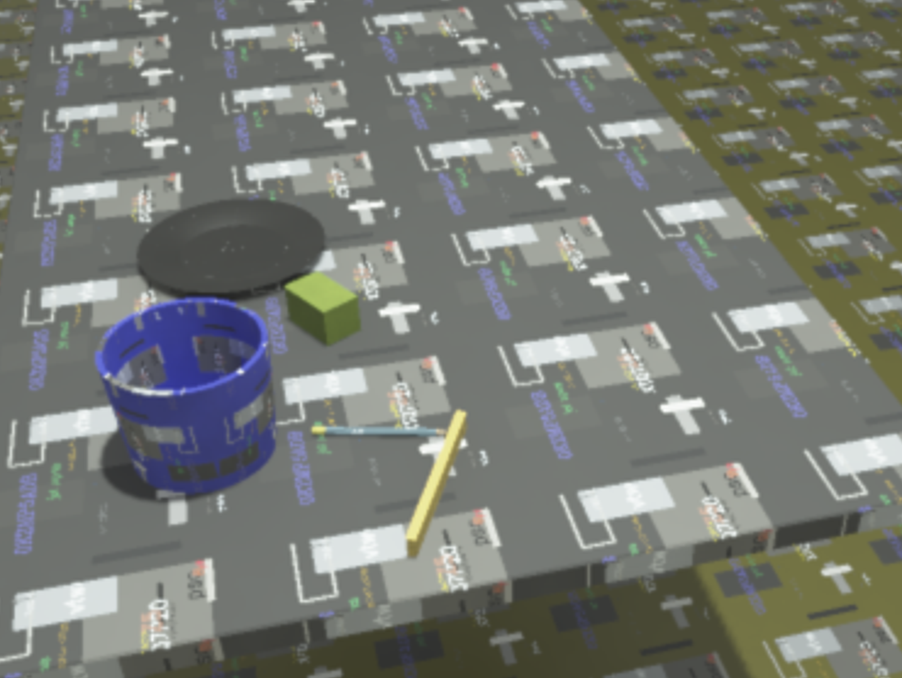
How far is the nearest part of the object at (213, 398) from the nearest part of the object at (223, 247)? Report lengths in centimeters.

17.0

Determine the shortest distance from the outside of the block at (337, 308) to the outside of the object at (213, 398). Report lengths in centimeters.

11.2

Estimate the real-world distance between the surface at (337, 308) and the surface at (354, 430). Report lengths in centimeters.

15.9

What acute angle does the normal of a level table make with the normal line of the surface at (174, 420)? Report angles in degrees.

87

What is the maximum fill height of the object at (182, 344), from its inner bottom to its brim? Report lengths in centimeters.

10.8

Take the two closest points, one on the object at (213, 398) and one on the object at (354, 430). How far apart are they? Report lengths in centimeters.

3.1

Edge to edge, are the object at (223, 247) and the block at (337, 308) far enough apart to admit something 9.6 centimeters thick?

no

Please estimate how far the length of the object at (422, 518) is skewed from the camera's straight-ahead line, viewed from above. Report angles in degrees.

16

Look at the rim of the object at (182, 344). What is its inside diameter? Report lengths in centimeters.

13.2

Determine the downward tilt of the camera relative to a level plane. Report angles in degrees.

35

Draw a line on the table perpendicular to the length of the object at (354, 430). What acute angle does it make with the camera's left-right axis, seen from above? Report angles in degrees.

83

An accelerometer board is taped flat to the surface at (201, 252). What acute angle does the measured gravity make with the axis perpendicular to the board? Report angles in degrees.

0

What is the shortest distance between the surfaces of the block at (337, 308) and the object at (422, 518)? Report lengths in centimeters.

18.9

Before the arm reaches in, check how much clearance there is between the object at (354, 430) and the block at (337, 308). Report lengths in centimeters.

13.4

